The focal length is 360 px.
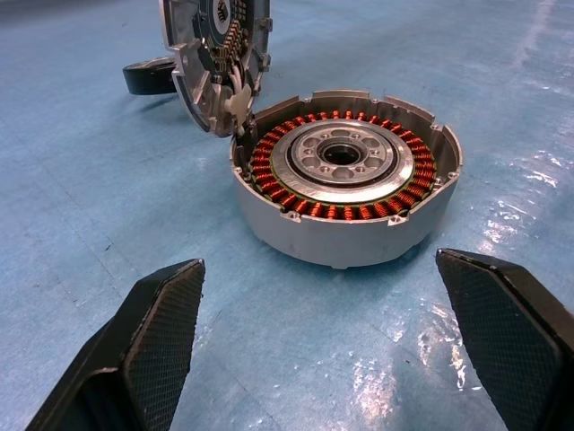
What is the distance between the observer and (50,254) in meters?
0.143

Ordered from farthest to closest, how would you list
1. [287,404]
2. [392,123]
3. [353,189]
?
[392,123]
[353,189]
[287,404]

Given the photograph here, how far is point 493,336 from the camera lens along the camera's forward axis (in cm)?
7.7

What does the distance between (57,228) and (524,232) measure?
20.2 centimetres

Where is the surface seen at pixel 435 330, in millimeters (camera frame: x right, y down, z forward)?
(51, 38, 118)

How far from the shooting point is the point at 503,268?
7.7 centimetres

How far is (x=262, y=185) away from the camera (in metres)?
0.137

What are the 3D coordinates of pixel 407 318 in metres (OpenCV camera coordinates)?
(0.042, 0.035, 0.122)

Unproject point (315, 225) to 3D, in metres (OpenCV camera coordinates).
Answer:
(0.009, 0.003, 0.114)

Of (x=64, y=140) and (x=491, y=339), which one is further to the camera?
(x=64, y=140)

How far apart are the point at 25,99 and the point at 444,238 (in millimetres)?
279

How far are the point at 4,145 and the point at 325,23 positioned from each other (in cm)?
28.2

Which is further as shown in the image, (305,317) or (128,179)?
(128,179)

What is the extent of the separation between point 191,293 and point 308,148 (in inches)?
3.22

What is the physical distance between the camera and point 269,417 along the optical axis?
101 millimetres

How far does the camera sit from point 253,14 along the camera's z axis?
14.4 cm

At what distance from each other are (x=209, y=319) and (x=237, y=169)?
0.182 feet

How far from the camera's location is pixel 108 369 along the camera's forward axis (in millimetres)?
57

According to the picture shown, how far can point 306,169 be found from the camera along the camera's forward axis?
5.48 inches

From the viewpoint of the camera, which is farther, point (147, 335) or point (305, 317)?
point (305, 317)

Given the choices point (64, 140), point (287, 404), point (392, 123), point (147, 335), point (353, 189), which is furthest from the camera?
point (64, 140)

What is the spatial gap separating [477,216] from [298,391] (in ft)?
0.356

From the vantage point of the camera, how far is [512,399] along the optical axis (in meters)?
0.071
